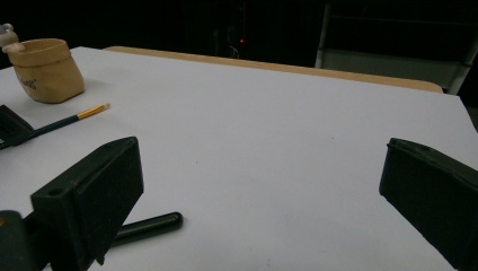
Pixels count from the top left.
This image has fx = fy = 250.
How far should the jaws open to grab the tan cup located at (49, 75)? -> I'd say 76 millimeters.
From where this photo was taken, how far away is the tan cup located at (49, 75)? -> It's 342 millimeters away.
